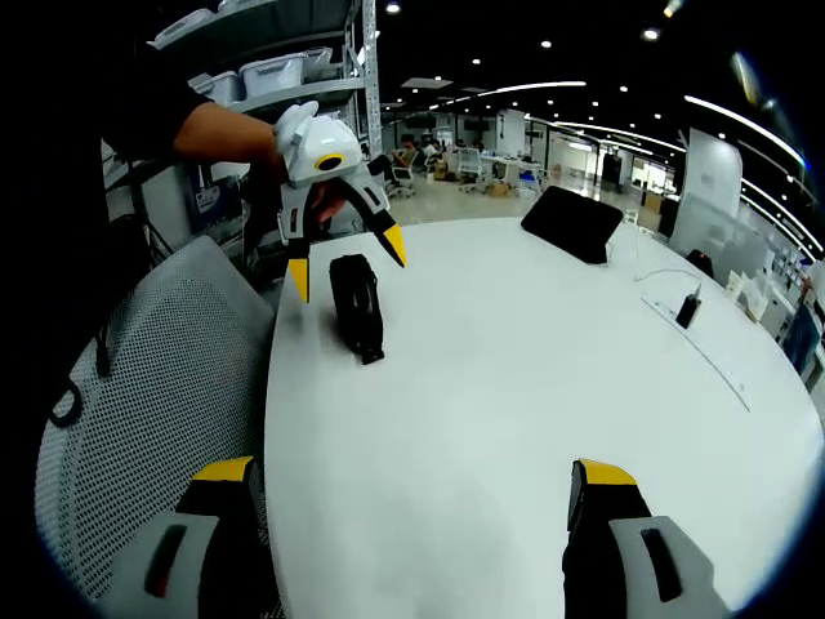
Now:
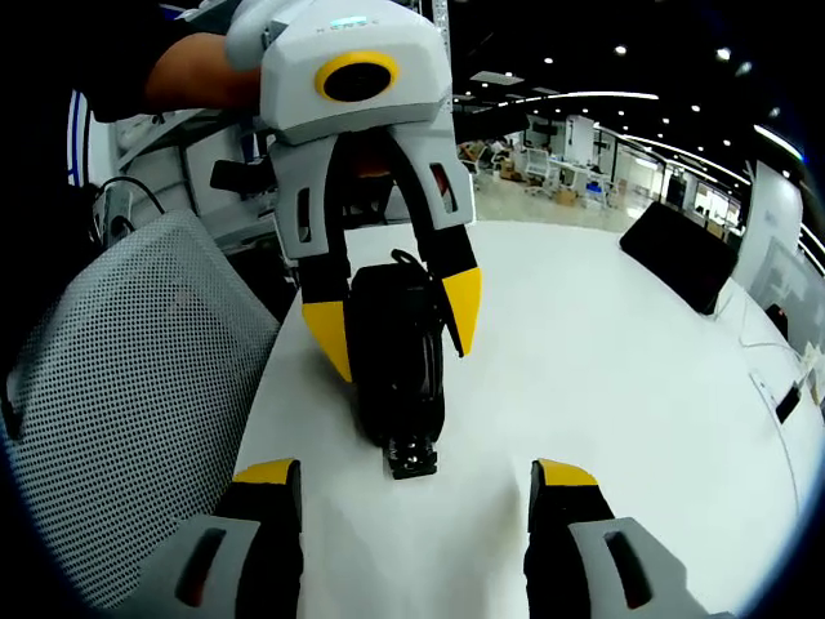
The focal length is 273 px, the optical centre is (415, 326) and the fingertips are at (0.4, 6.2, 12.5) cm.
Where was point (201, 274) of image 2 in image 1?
[223, 281]
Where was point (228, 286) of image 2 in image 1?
[241, 289]
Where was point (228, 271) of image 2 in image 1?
[240, 278]
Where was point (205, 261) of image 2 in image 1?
[225, 272]
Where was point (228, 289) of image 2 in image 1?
[241, 291]
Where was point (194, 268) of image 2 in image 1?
[217, 278]
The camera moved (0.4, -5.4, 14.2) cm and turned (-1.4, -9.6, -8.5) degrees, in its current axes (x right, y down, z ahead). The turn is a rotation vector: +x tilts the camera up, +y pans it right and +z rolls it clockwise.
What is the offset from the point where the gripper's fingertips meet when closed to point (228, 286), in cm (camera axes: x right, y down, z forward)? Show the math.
In image 1: (241, 289)
Lens distortion: large, but it mostly cancels out here
With the camera's turn undone = (241, 289) rotated by (1.4, 9.6, 8.5) degrees = (306, 265)
Parallax in x = 306 - 228 = 78 px
Pixels from centre = 306 - 415 = -109 px
Depth = (focal length * move right - pixels from centre * move ahead) / parallax = (273 * 0.4 - (-109) * 14.2) / 78 = (109.2 - (-1547.8)) / 78 = 1657 / 78 = 21.2 cm
Right of the camera: about -17.5 cm
Down from the camera: about -3.7 cm
Offset = (right, down, depth) - fingertips = (-17.5, -3.7, 21.2) - (0.4, 6.2, 12.5) = (-17.9, -9.9, 8.7) cm
Between the fingers? no
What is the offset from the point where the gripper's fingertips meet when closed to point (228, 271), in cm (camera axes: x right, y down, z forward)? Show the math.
In image 1: (240, 278)
Lens distortion: large, but it mostly cancels out here
With the camera's turn undone = (240, 278) rotated by (1.4, 9.6, 8.5) degrees = (306, 255)
Parallax in x = 306 - 228 = 78 px
Pixels from centre = 306 - 415 = -109 px
Depth = (focal length * move right - pixels from centre * move ahead) / parallax = (273 * 0.4 - (-109) * 14.2) / 78 = (109.2 - (-1547.8)) / 78 = 1657 / 78 = 21.2 cm
Right of the camera: about -17.7 cm
Down from the camera: about -5.3 cm
Offset = (right, down, depth) - fingertips = (-17.7, -5.3, 21.2) - (0.4, 6.2, 12.5) = (-18.1, -11.5, 8.7) cm
Between the fingers? no
